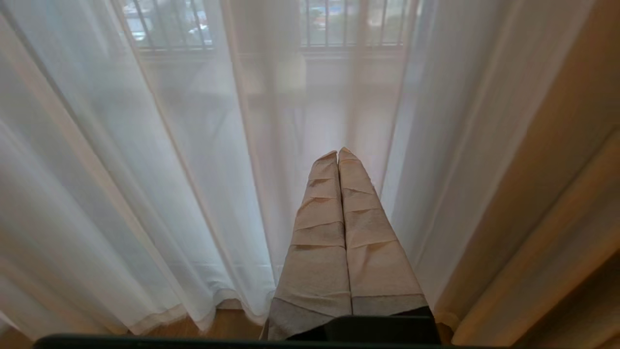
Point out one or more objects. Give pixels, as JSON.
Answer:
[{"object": "beige drape", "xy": [557, 193]}]

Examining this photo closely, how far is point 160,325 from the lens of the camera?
1277mm

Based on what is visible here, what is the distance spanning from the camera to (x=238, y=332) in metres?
1.260
